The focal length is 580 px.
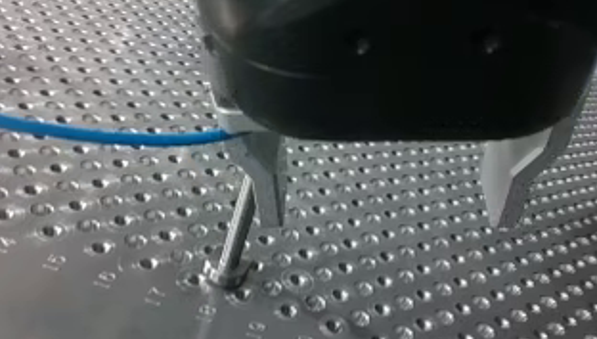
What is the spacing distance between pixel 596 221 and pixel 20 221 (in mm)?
360

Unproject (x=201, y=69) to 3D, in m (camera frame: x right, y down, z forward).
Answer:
(-0.068, -0.070, 0.419)

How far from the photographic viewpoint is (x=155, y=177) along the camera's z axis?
297mm

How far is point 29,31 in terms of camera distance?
39.0 cm

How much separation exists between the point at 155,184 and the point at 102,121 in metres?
0.060

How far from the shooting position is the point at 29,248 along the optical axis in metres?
0.231

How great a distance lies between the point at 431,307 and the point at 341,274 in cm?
4.5

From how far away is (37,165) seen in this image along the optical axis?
275mm

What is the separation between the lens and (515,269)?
0.318 metres

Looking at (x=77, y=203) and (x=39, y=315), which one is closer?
(x=39, y=315)

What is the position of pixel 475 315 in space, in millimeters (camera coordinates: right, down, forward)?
(85, 70, 273)

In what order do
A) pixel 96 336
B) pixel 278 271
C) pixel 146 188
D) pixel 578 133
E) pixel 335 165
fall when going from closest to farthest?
pixel 96 336 < pixel 278 271 < pixel 146 188 < pixel 335 165 < pixel 578 133

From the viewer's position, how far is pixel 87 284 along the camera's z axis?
0.733 ft

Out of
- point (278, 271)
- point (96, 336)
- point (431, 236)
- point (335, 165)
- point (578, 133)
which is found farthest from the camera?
point (578, 133)

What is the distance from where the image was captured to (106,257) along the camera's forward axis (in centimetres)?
23.8

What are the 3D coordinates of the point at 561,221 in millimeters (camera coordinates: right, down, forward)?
(179, 35, 385)

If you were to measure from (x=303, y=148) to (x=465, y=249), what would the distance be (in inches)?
4.61

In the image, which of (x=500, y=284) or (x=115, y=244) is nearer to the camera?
(x=115, y=244)

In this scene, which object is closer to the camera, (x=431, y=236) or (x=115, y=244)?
(x=115, y=244)

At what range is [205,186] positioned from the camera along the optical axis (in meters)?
0.300

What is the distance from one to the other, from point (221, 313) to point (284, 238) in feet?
0.197

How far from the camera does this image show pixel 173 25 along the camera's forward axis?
0.476 meters

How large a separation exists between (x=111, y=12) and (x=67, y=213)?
25.2 cm
